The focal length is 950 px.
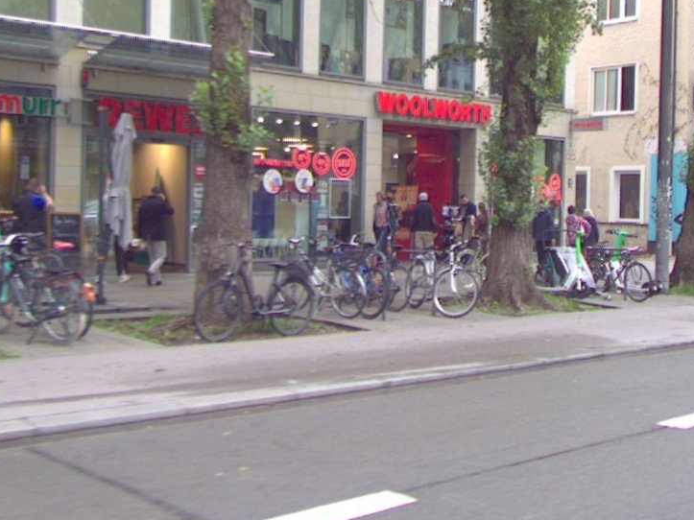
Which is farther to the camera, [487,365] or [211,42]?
[211,42]

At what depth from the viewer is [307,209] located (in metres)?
21.6

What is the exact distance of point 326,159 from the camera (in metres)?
21.5

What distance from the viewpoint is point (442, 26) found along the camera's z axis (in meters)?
25.3

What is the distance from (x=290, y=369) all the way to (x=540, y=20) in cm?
738

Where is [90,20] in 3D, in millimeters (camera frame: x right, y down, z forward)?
(-5204, -4680, 19100)

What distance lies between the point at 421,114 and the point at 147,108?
763cm

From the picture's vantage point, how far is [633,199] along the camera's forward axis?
4057cm

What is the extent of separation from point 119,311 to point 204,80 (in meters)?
3.35

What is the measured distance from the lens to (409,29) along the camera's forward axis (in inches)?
962

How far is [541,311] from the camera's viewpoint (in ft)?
47.7

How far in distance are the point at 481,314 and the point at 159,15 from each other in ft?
29.9

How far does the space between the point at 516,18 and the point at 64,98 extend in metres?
8.34

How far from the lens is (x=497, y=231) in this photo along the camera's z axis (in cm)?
1576

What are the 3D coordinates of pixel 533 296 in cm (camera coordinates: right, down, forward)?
(303, 58, 1564)

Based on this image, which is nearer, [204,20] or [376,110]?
[204,20]

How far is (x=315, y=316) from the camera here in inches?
518

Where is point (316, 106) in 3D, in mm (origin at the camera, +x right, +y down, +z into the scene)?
(-696, -3315, 21200)

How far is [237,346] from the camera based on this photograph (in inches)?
404

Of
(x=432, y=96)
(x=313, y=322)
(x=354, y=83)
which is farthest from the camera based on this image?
(x=432, y=96)

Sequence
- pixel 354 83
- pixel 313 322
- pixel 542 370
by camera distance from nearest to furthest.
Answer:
pixel 542 370 → pixel 313 322 → pixel 354 83

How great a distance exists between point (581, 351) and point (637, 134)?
23.7 metres

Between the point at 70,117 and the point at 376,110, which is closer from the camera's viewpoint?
the point at 70,117
